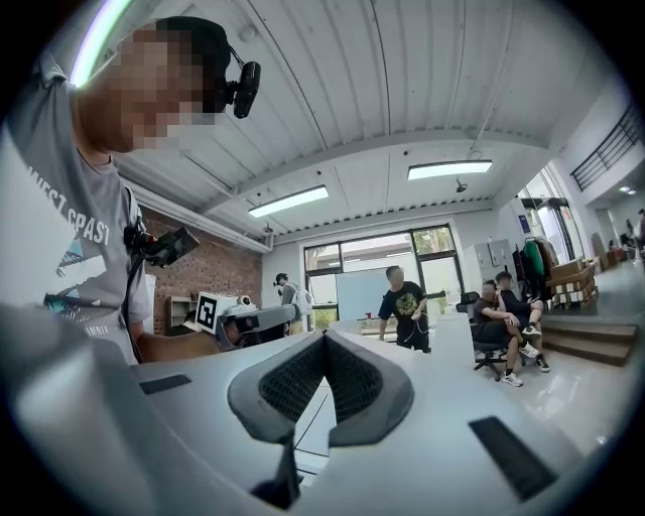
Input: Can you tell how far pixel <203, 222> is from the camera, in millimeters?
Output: 2078 mm
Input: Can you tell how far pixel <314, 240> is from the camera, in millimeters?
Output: 3708 mm
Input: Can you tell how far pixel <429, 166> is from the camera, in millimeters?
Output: 1344 mm
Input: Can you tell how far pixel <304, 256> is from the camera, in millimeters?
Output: 3859 mm
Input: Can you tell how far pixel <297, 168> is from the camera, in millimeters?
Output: 1619 mm
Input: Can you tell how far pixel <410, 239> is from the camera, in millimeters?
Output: 3160 mm
